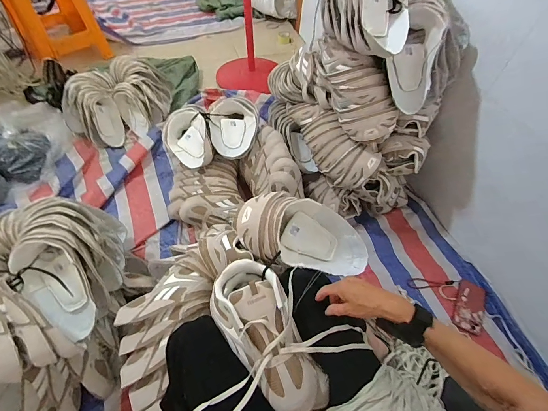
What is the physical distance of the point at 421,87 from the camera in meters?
0.733

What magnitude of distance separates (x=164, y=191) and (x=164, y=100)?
48.6 centimetres

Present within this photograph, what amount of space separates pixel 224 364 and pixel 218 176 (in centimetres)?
63.9

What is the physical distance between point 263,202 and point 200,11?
6.530 ft

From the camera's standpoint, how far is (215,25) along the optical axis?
1.855 metres

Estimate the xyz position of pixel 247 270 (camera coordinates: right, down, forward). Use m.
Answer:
(-0.050, 0.122, 0.541)

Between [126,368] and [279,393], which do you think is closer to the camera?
[279,393]

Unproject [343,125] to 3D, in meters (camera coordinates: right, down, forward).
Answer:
(0.204, -0.234, 0.842)

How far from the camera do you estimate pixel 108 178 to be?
3.534 feet

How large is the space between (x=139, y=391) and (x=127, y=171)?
0.794 meters

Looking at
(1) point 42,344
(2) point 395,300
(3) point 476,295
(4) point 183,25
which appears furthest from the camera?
(4) point 183,25

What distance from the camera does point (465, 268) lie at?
0.925m

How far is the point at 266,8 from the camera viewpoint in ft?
6.274

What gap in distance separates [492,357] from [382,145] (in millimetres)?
634

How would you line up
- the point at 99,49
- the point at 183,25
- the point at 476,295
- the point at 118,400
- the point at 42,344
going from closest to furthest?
1. the point at 42,344
2. the point at 118,400
3. the point at 476,295
4. the point at 99,49
5. the point at 183,25

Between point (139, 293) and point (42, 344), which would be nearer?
point (42, 344)

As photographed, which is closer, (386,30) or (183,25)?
(386,30)

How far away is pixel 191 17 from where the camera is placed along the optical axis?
197.7 cm

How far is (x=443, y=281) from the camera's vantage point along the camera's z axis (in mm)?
917

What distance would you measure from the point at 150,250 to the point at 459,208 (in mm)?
1020

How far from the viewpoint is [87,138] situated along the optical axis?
47.07 inches

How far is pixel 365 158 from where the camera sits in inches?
33.20

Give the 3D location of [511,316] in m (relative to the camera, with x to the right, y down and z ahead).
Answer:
(0.678, 0.319, 0.827)
